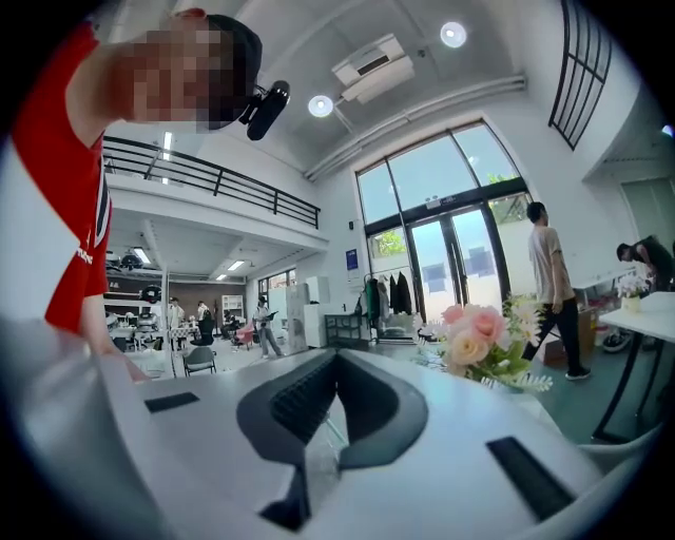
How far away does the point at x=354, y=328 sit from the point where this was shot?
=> About 3.30 m from the camera.
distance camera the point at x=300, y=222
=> The camera is 3.93 m from the point at x=300, y=222.
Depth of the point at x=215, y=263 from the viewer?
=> It's about 4.49 m away.
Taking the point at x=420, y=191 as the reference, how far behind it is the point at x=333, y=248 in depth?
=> 0.94 m.
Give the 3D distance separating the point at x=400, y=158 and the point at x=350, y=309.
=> My estimate is 3.92 m.
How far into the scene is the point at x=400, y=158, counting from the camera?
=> I'd estimate 3.38 m.
